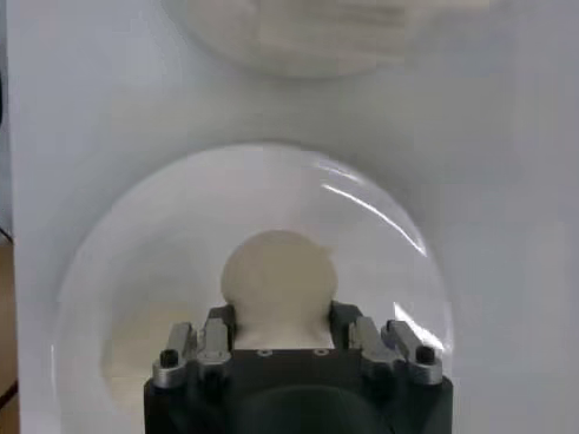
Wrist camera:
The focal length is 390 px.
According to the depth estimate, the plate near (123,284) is 29.3 cm from the camera.
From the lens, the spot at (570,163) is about 37.4 cm away.
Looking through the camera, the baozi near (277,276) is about 22.4 cm away.
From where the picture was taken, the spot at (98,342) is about 28.9 cm away.
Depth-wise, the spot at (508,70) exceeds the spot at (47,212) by 7.0 cm.
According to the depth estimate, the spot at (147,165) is 31.1 cm from the camera.
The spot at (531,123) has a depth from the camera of 36.9 cm.
